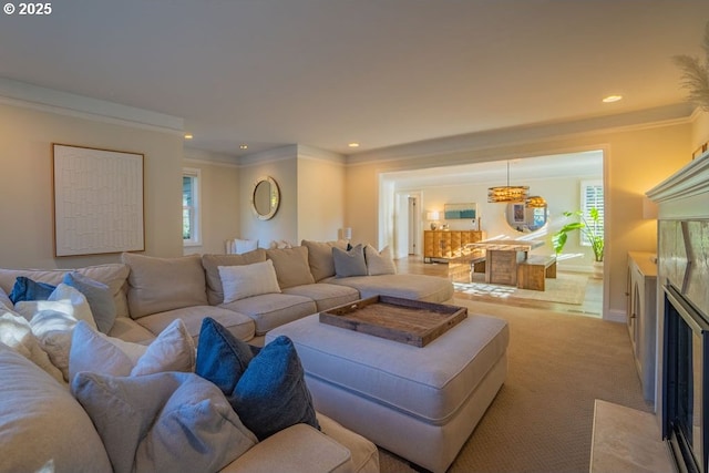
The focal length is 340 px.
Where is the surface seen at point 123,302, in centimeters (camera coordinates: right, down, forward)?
(-174, 50, 258)

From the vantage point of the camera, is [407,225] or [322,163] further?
[407,225]

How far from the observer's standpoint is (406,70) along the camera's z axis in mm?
2807

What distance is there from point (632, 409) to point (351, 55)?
2.94 meters

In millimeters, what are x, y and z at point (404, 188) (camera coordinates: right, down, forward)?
(1585, -1498, 10742)

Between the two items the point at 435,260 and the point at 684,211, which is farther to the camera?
the point at 435,260

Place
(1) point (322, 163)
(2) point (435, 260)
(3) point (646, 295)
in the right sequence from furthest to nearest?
(2) point (435, 260) > (1) point (322, 163) > (3) point (646, 295)

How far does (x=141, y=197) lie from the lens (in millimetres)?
3861

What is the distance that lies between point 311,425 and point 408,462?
0.92 meters

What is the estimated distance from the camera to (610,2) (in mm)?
1937

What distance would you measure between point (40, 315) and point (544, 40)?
3.20 meters

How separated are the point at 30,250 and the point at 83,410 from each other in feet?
11.5

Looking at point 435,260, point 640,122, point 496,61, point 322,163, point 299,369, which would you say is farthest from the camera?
point 435,260

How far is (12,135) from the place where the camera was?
10.1 feet

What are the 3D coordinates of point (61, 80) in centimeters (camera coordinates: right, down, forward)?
(-259, -138, 302)

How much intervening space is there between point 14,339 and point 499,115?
439cm

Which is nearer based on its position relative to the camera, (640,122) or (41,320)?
(41,320)

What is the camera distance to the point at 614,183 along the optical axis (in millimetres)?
4039

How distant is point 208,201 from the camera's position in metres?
6.18

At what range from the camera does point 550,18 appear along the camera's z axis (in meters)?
2.08

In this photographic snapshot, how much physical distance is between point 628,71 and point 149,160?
15.7 feet

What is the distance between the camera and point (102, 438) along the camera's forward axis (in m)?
0.73

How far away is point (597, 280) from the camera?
6711 mm
